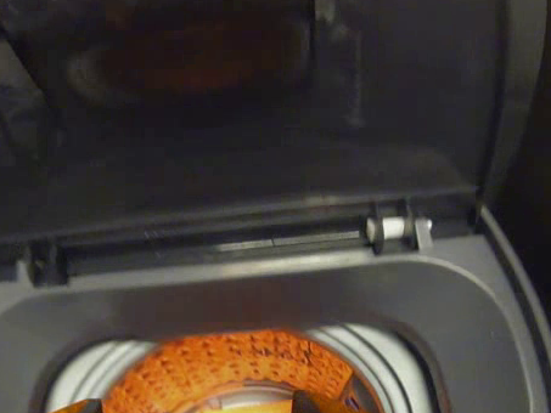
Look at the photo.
What's the depth of point column 432, row 20 in this frame?
18.3 centimeters
What's the depth of point column 62, row 97 in this frame?
18.7 centimeters
What's the depth of point column 121, row 23 in this frame?
16.6 centimeters
What's the depth of point column 262, row 247 in this frame?
23.7 centimeters
What's the depth of point column 422, row 125 in this frame?
22.3 centimeters
What's the depth of point column 147, row 244 in this frame?
23.7 centimeters
